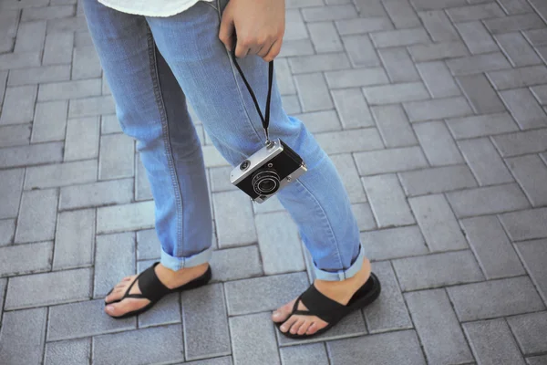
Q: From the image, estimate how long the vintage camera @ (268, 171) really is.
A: 0.11 metres.
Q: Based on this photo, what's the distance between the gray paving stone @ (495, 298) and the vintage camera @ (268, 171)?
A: 0.71 metres.
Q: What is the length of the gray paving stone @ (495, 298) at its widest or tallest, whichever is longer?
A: 0.19 metres.
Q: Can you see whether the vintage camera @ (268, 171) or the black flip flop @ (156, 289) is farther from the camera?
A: The black flip flop.
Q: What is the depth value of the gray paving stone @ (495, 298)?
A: 1.82 metres.
